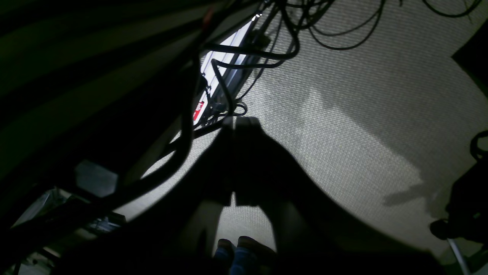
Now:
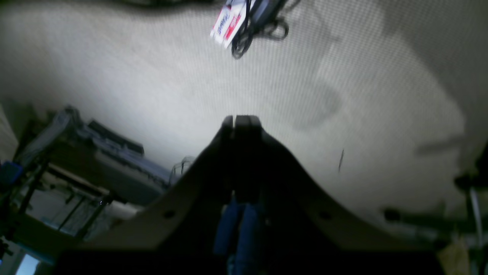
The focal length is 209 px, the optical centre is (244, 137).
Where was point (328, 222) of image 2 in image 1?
on the gripper
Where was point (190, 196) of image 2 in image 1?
on the gripper
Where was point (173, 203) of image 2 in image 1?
on the gripper
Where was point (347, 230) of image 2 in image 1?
on the gripper
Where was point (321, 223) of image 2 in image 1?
on the gripper
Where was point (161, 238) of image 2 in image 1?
on the gripper
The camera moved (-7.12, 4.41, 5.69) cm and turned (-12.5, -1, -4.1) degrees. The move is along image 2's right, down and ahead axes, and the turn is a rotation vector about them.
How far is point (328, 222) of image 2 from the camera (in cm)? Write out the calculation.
Same point in image 1: it moves with the camera, so can't triangulate
Estimated depth ≈ 5.5 cm
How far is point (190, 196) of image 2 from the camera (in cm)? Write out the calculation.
Same point in image 1: it moves with the camera, so can't triangulate
Estimated depth ≈ 6.7 cm
